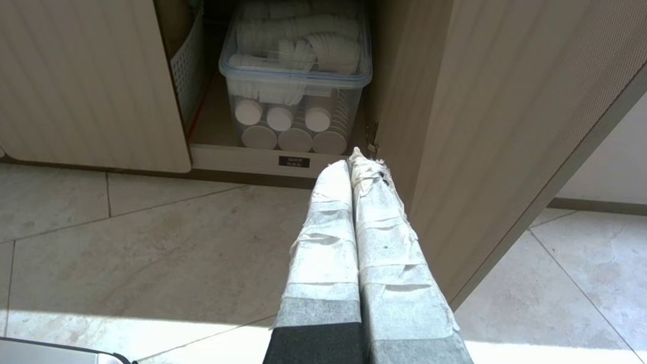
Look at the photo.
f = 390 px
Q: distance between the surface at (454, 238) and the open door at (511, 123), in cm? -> Roughly 16.5 centimetres in a straight line.
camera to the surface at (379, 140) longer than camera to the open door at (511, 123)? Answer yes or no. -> yes
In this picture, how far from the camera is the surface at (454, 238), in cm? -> About 46.4 centimetres.
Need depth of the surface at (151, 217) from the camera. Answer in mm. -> Around 881 millimetres.
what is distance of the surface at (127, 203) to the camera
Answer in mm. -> Around 900 millimetres.
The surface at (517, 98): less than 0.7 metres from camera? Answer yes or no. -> yes
